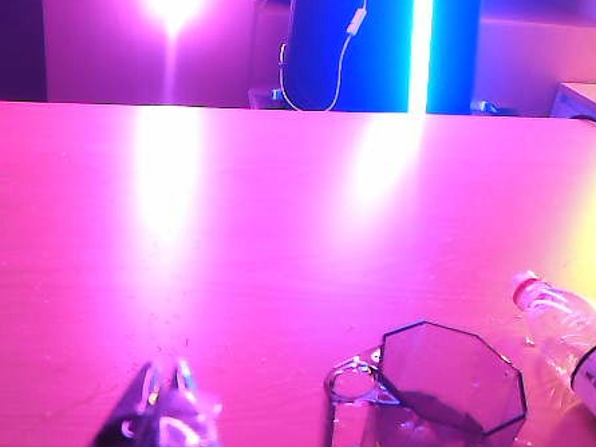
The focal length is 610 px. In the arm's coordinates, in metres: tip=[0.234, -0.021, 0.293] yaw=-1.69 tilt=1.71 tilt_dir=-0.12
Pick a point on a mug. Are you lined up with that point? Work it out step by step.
Mug: pixel (443, 399)
Spot straight below the gripper: below the picture
Error right in the picture ≈ 0.136 m
Error up in the picture ≈ 0.185 m
Picture right, in the arm's axes = (cos(yaw), sin(yaw)) = (cos(-1.69), sin(-1.69)) = (-0.119, -0.993)
Picture up, in the arm's axes = (-sin(yaw), cos(yaw)) = (0.993, -0.119)
Move = error right × picture right + error up × picture up = 0.136 × (-0.119, -0.993) + 0.185 × (0.993, -0.119) = (0.168, -0.157) m
Target = tip + move = (0.234, -0.021) + (0.168, -0.157) = (0.402, -0.178) m
Distance to move = √(0.168² + (-0.157)²) = 0.230 m
Lined up (within 0.02 m)? 0.230 ≥ 0.02, so no
